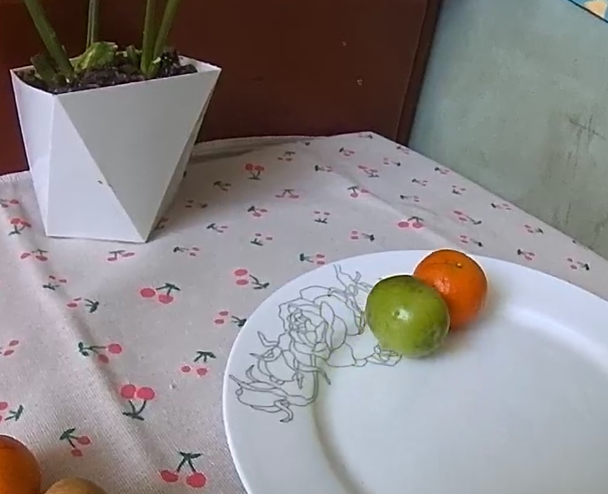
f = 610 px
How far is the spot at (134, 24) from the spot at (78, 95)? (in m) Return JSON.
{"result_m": 0.114}
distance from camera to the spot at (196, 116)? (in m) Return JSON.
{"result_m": 0.295}
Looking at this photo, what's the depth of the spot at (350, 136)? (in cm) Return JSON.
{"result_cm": 46.5}
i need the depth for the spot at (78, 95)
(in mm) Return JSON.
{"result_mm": 248}
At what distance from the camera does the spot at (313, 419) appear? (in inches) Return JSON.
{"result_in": 7.7}
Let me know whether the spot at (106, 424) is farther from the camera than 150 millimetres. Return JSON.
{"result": true}
